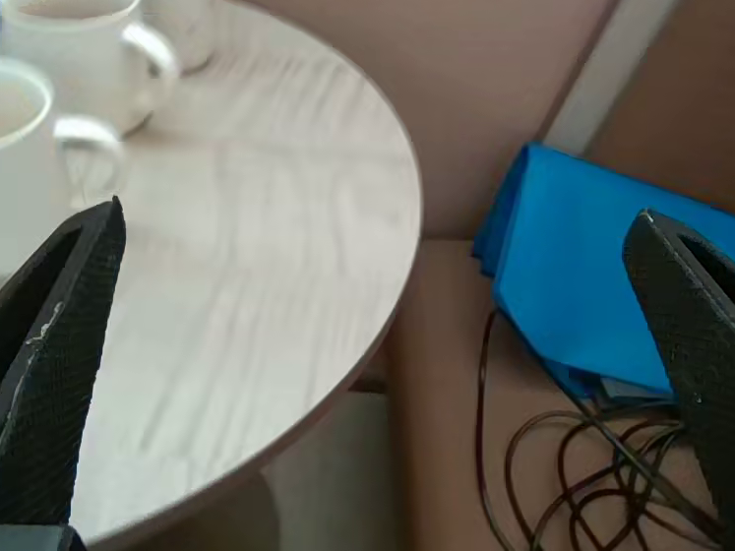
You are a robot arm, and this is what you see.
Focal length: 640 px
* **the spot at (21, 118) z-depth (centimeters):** 34.6
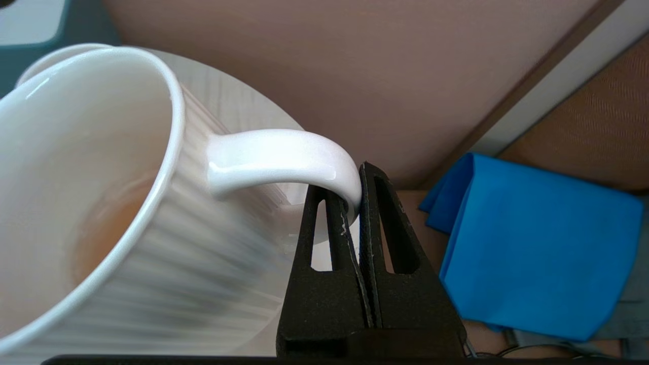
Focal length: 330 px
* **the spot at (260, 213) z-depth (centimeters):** 11.4
